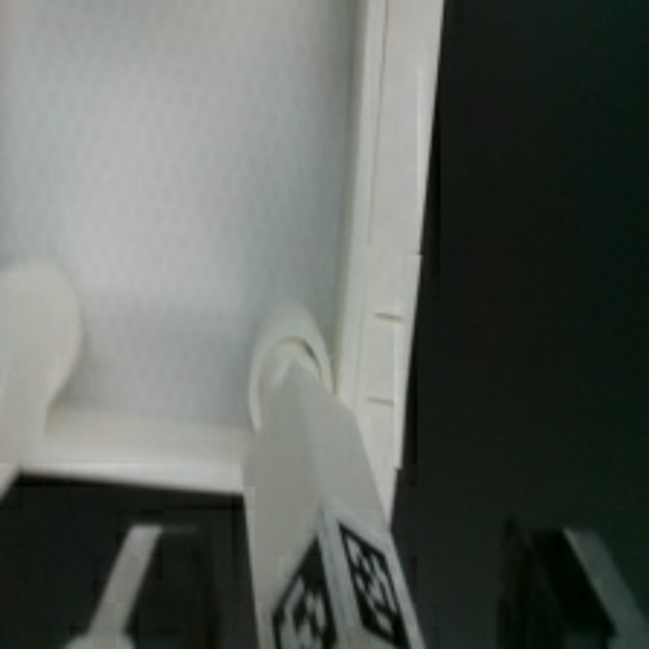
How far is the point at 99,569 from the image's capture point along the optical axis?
20.8cm

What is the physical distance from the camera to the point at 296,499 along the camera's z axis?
5.27 inches

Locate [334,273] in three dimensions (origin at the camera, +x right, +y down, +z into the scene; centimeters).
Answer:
(0.2, -1.1, 20.1)

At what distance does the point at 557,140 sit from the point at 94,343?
0.691ft

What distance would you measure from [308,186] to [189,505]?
9.8cm

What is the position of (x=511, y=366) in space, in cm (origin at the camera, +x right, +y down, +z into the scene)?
(8.8, 1.3, 22.2)

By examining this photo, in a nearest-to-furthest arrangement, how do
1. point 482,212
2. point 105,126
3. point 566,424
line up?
1. point 105,126
2. point 482,212
3. point 566,424

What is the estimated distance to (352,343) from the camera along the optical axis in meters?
0.180

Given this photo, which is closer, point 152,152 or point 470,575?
point 152,152

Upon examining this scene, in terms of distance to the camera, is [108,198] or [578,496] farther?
[578,496]

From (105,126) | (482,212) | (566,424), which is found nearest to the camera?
(105,126)

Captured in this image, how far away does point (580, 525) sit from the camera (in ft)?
0.786

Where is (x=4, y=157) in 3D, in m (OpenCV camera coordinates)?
(-0.127, -0.036, 0.179)

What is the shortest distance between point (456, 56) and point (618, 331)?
0.115m

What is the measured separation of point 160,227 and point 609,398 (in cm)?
22.0

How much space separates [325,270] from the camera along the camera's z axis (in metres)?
0.201

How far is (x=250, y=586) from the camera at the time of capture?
0.719ft

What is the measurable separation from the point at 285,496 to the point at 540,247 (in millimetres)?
146

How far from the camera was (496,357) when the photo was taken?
221mm

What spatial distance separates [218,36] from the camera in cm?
18.4

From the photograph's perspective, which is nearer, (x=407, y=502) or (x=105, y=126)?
(x=105, y=126)

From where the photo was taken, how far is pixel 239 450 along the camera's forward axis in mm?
189

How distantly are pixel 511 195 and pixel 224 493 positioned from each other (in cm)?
15.3
